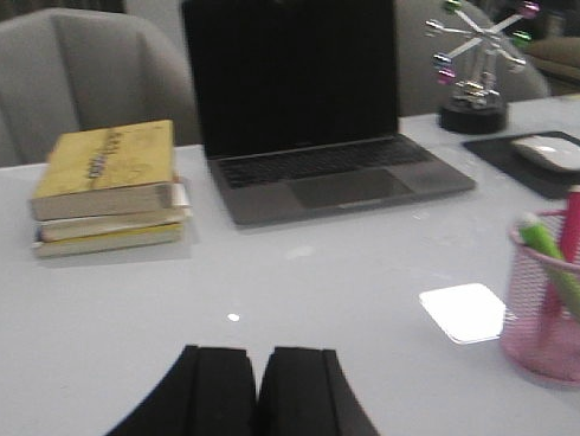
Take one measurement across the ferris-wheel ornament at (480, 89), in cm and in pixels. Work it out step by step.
Physical size ≈ 15.1 cm
Edges: (480, 133), (482, 28)
Size in the image = √((482 − 480)² + (133 − 28)²) = 105 px
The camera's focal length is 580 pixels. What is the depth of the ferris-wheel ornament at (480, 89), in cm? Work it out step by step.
Depth = focal length × physical size ÷ size in the image = 580 × 15.1 ÷ 105 = 83.4 cm
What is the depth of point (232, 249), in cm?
61.4
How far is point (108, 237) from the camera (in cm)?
61.8
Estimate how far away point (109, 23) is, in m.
1.12
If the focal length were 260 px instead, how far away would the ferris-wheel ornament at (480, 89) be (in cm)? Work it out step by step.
Depth = focal length × physical size ÷ size in the image = 260 × 15.1 ÷ 105 = 37.4 cm
